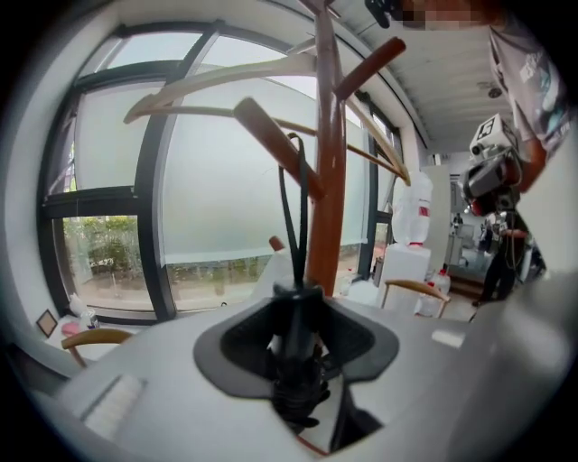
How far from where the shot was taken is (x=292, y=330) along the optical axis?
9.3 centimetres

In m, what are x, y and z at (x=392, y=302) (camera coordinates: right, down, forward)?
(0.641, 0.456, 0.691)

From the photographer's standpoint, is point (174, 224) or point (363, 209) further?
point (363, 209)

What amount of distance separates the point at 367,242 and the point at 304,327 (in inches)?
57.44

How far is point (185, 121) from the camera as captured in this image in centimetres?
52.2

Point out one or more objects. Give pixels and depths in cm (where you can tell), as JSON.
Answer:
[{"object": "pole", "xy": [327, 180], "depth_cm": 11.4}, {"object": "slanted peg", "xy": [270, 141], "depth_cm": 9.3}, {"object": "black umbrella handle", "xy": [294, 361]}]

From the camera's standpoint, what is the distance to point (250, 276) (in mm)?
850

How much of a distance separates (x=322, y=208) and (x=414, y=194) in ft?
3.097

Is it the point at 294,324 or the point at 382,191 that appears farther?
the point at 382,191

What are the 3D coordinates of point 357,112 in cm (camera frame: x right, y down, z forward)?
(10.1, -18.2, 15.7)

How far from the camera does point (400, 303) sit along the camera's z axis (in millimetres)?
657

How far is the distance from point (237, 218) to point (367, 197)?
124.5cm

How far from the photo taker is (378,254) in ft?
5.624

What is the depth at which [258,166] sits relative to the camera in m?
0.764

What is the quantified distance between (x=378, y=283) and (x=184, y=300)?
5.330 ft

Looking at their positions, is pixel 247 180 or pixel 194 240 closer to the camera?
pixel 194 240

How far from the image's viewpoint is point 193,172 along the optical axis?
602mm

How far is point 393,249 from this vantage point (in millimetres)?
758
